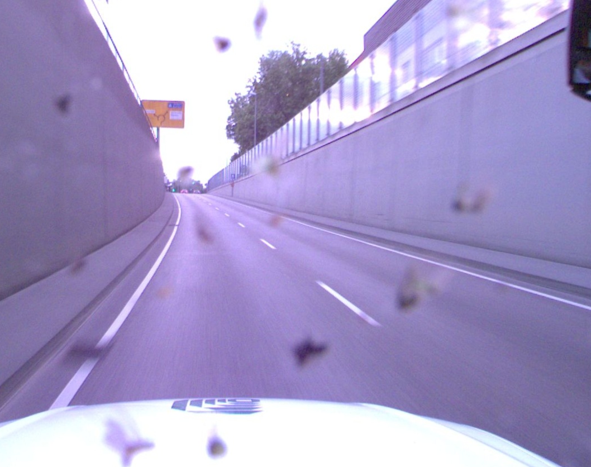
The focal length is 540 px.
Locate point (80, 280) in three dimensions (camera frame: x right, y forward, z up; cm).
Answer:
(-350, 836, -75)

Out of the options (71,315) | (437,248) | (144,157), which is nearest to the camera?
(71,315)

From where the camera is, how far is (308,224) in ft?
91.3

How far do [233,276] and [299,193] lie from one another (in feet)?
86.3

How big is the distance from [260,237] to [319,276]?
9754 millimetres

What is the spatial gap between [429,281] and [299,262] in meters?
3.41

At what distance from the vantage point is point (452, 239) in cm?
1591

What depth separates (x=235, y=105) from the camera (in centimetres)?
7617

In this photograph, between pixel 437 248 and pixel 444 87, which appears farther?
pixel 444 87

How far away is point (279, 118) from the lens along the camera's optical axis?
70.3 meters

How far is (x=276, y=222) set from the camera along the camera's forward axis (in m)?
29.8

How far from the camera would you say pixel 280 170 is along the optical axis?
44.1 meters

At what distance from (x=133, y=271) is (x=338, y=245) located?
26.2 ft

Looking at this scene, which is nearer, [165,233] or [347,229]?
[165,233]

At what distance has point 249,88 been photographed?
2888 inches

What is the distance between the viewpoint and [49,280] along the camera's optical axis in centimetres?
809

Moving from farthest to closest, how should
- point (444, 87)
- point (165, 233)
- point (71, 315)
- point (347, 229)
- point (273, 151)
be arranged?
1. point (273, 151)
2. point (347, 229)
3. point (165, 233)
4. point (444, 87)
5. point (71, 315)

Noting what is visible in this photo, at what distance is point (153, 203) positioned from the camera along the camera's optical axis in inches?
1236

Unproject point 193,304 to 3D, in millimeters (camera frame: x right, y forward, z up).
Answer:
(-1516, 7749, -996)

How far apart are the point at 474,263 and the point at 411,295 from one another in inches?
140

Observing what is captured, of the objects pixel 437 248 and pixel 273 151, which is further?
pixel 273 151

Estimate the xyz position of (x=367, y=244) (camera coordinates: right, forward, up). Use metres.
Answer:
(2.11, 18.02, -0.30)

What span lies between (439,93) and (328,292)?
10261 mm
